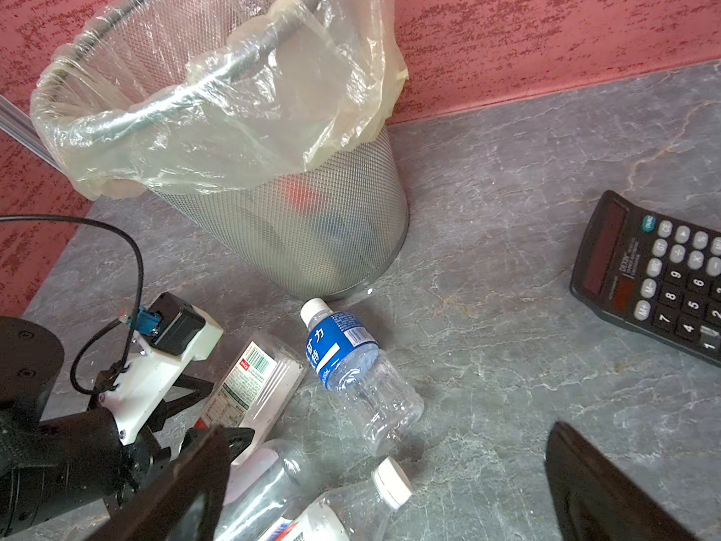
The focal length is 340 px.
Compare the depth of the point at 258,469 and the point at 427,188; which is closer to the camera? Answer: the point at 258,469
Compare the depth of the point at 568,213 and the calculator at pixel 671,281; which is closer to the camera? Answer: the calculator at pixel 671,281
Compare the depth of the point at 692,9 and the point at 154,238; which is closer to the camera? Answer: the point at 692,9
Compare the depth of the point at 131,413 and the point at 596,370; which is closer to the camera? Answer: the point at 131,413
Taking depth into account, what's the distance between the point at 258,469 and the calculator at pixel 671,281? Answer in centimeters. Answer: 39.7 centimetres
Now find how far the point at 131,413 is from the point at 427,188. Answer in centimeters. Answer: 38.5 centimetres
